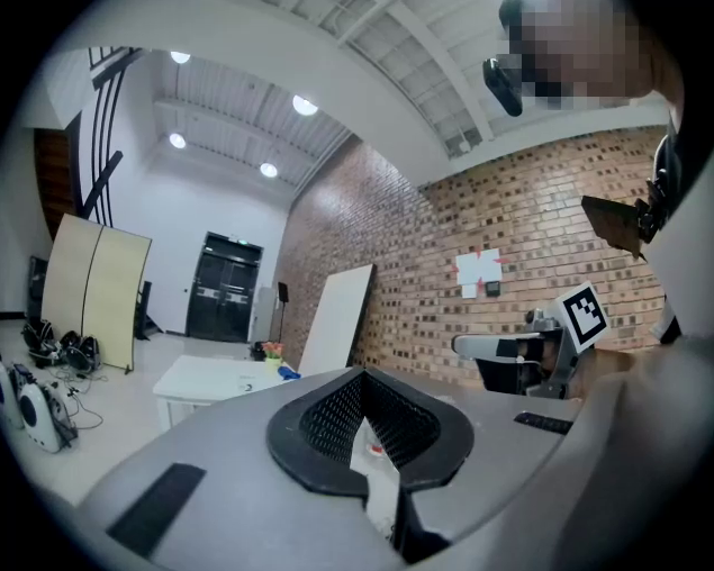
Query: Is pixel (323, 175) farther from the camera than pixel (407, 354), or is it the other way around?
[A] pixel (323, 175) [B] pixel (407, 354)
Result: A
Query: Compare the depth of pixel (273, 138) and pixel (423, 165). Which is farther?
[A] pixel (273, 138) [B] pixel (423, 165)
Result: A
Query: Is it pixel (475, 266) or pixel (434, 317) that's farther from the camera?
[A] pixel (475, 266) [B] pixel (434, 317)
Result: B
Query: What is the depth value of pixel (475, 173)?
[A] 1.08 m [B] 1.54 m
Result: A
